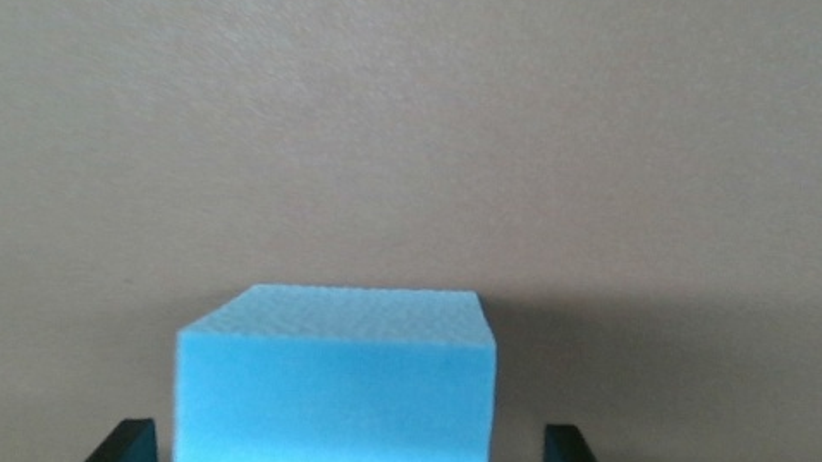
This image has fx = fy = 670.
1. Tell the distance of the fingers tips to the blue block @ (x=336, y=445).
Roughly 4.2 centimeters.
